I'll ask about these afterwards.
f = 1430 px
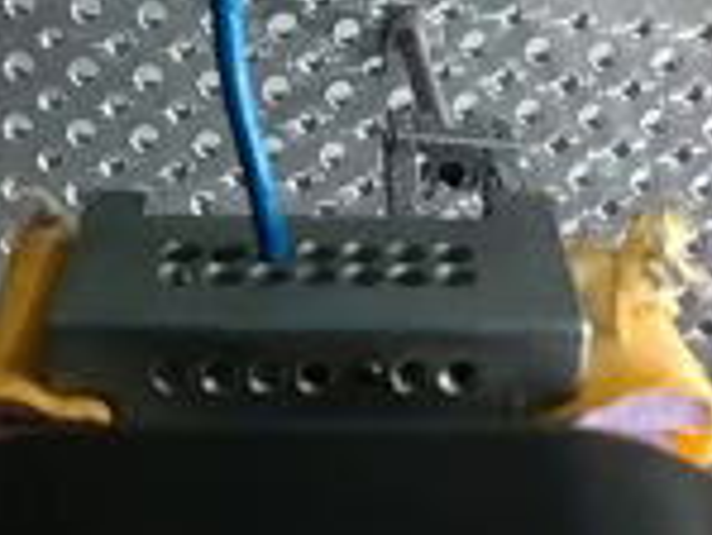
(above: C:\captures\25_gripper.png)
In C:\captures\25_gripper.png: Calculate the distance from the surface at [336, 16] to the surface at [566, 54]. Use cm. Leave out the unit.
7.2
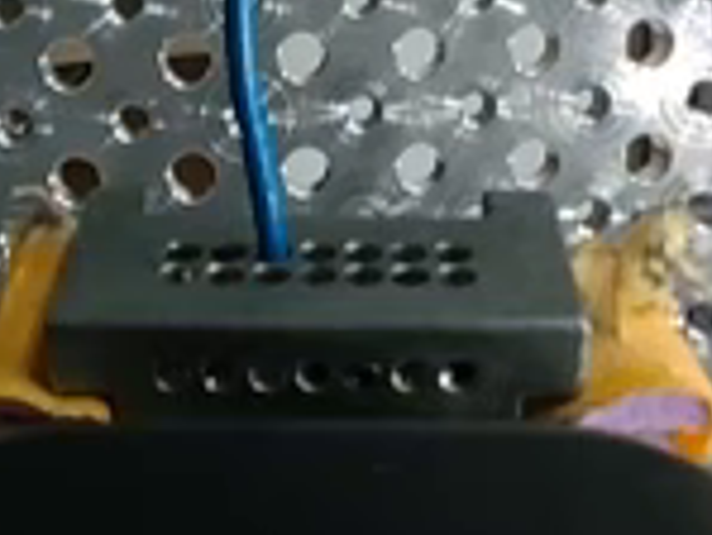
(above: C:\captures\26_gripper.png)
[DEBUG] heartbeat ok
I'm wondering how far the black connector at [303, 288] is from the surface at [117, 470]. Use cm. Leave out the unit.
3.3
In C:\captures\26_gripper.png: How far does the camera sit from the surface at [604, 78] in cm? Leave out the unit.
25.1
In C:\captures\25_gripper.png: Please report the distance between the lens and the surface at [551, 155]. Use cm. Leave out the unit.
45.7
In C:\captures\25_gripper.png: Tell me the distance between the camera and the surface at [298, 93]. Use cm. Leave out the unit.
44.3
